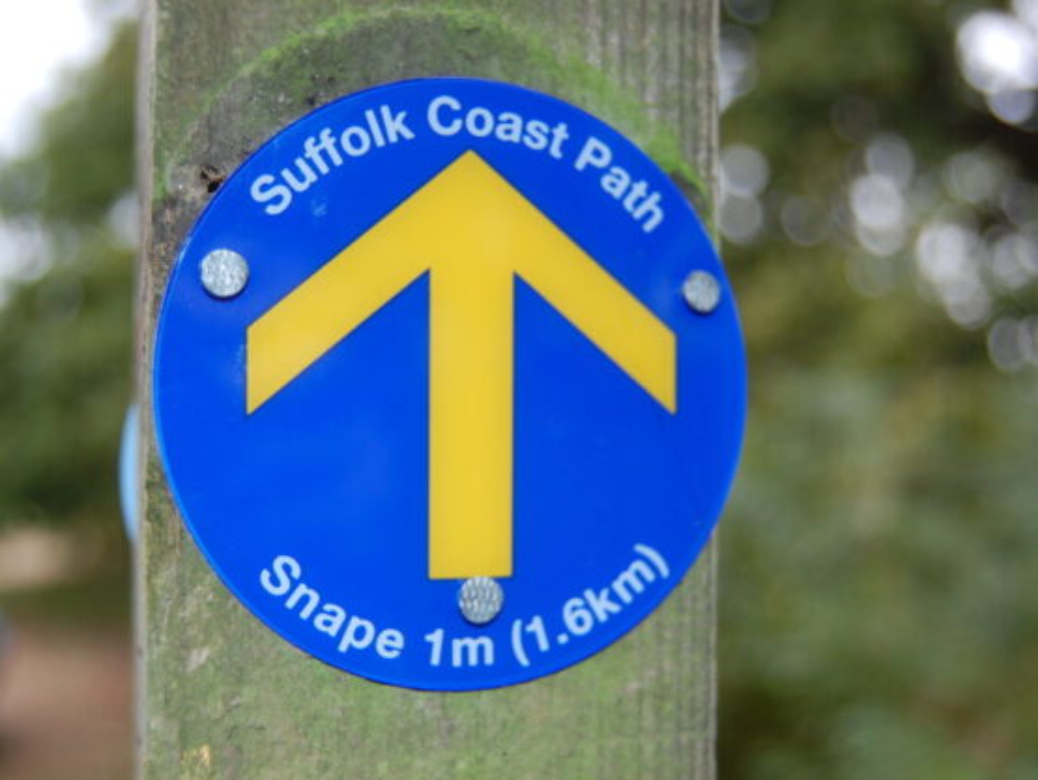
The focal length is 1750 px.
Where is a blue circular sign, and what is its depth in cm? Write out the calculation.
Location: (451, 382)
Edges: (412, 85), (485, 685)
Apparent span = sqrt((485 - 412)**2 + (685 - 85)**2) = 604 px
True span ~ 8.9 cm
Depth = focal length * true span / apparent span = 1750 * 8.9 / 604 = 25.8 cm
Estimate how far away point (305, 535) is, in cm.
25.0
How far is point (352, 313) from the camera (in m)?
0.254
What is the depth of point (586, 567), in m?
0.264
